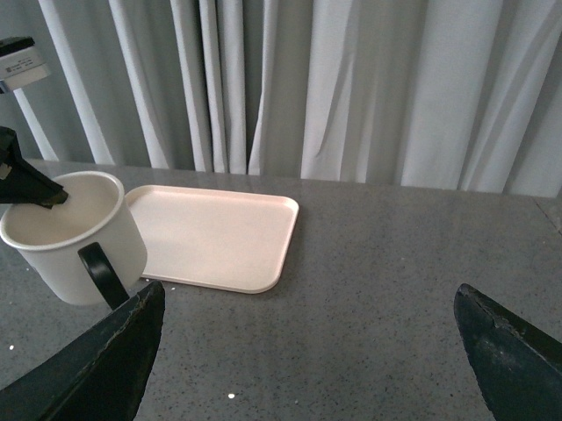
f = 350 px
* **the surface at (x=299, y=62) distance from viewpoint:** 582mm
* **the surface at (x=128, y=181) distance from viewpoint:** 682mm
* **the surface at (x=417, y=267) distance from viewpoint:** 465mm
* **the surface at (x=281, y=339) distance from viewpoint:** 369mm
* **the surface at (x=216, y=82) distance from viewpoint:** 600mm
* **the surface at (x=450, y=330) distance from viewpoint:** 378mm
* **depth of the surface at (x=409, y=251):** 494mm
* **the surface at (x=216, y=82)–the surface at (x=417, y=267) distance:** 440mm
